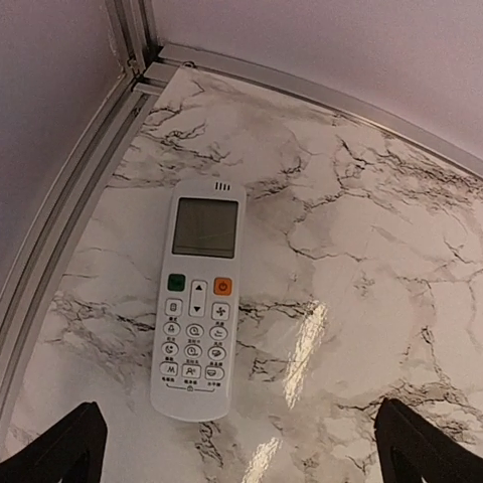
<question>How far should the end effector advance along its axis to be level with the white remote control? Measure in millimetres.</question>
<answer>94</answer>
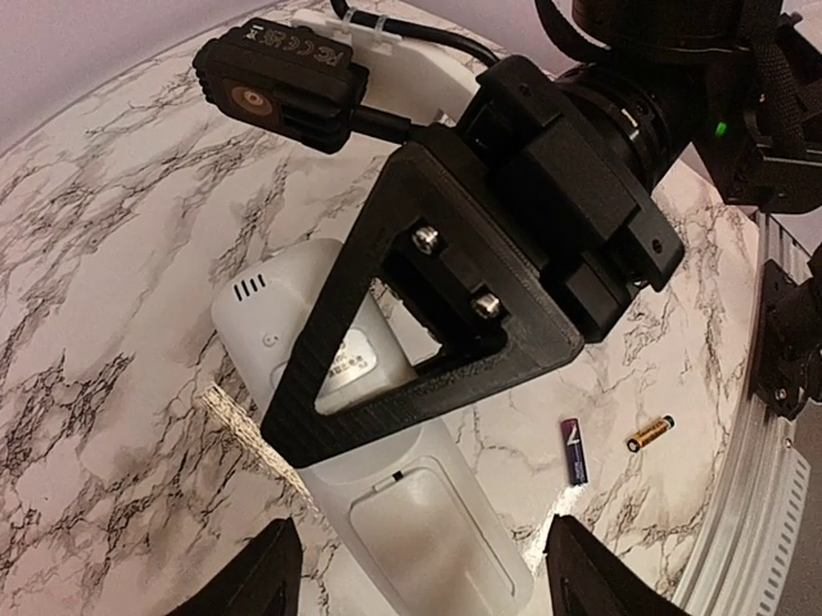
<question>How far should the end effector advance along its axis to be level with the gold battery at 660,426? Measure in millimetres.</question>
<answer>151</answer>
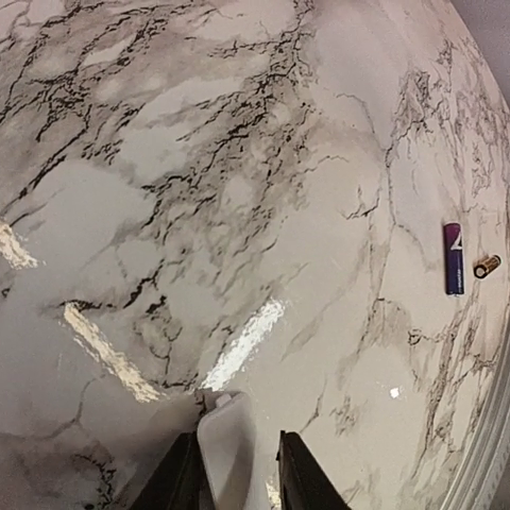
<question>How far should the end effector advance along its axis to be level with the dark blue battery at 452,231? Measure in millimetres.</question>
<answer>117</answer>
